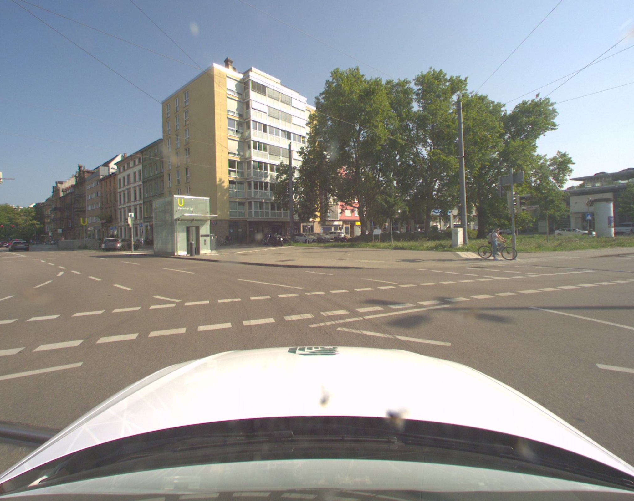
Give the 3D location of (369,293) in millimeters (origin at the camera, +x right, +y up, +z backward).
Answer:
(1065, -860, -6338)

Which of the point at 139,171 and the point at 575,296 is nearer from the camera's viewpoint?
the point at 575,296

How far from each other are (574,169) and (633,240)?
1638 cm

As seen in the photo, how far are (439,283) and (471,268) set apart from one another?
3.63 meters

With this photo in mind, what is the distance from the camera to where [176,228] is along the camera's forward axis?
68.6 feet

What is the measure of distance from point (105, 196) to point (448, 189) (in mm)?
72321

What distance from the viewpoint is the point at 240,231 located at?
4050 centimetres

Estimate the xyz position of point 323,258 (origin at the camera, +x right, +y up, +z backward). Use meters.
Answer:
(0.25, -0.38, -14.33)

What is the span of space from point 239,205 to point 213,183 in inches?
177

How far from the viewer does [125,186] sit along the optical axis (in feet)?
190

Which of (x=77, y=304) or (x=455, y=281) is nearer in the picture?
(x=77, y=304)

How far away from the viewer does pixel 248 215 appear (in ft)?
135

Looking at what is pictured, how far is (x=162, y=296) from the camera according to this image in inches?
254

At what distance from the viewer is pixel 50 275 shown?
33.2 ft

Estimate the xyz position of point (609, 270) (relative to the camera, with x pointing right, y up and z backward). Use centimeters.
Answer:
(896, -59, -965)

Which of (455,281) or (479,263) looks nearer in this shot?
(455,281)

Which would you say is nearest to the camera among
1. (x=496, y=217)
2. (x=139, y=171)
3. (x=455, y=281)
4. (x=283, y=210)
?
(x=455, y=281)

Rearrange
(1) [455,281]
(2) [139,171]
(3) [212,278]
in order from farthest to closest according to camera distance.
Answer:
(2) [139,171] > (3) [212,278] > (1) [455,281]

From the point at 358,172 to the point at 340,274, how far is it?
25787 millimetres

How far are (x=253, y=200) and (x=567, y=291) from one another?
37231 mm

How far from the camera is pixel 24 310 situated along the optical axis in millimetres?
5509

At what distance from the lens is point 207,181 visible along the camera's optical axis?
127ft

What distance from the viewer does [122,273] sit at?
1040cm
